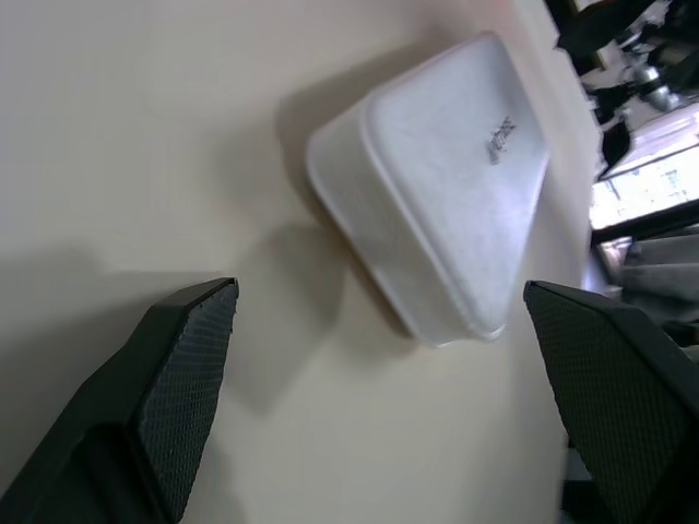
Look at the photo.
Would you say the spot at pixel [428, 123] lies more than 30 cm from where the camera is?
no

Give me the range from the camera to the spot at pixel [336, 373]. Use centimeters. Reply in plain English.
Measured from the camera, the spot at pixel [336, 373] is 11.9 cm away.

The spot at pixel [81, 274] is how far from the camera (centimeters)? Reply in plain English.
The depth of the spot at pixel [81, 274] is 8.2 cm.

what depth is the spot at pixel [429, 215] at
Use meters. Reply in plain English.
Looking through the camera, the spot at pixel [429, 215] is about 0.113 m away.

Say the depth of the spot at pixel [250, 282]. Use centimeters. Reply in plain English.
Along the camera's viewing axis, the spot at pixel [250, 282] is 10.7 cm out.

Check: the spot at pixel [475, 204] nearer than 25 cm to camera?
yes

